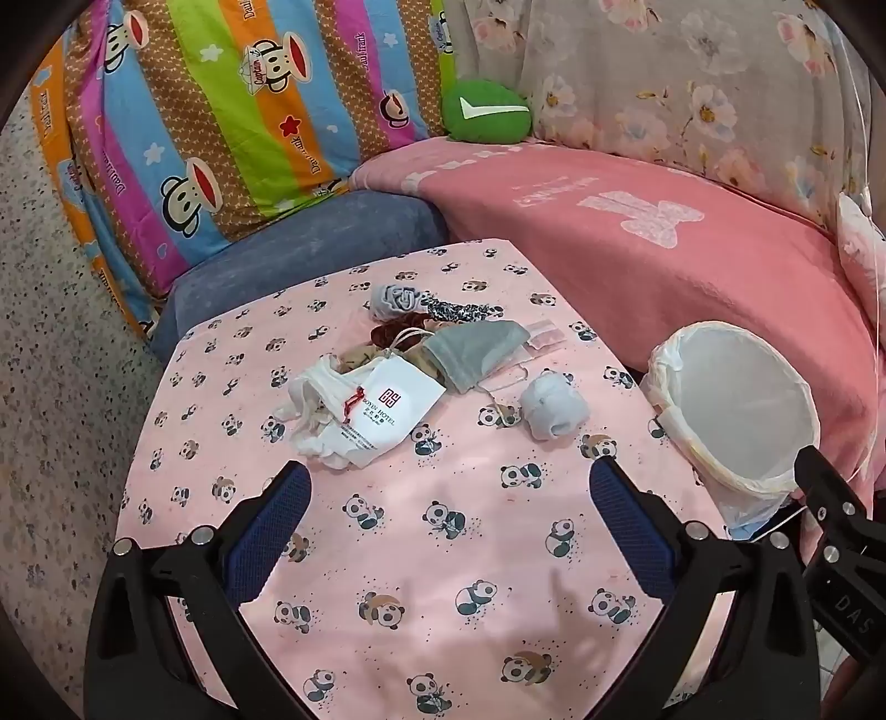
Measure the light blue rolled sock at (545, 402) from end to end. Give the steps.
True size ≈ 5.8 cm
Edge pixels: (529, 382), (572, 434)
Apparent size = √((572 - 529)² + (434 - 382)²) = 67 px
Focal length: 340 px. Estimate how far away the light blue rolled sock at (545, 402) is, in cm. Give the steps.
Depth = focal length · true size / apparent size = 340 · 5.8 / 67 = 29.4 cm
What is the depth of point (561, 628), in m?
0.178
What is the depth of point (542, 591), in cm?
20.2
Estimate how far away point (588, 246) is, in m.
0.519
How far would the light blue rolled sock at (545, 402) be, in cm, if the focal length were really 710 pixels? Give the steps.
Depth = focal length · true size / apparent size = 710 · 5.8 / 67 = 61.5 cm
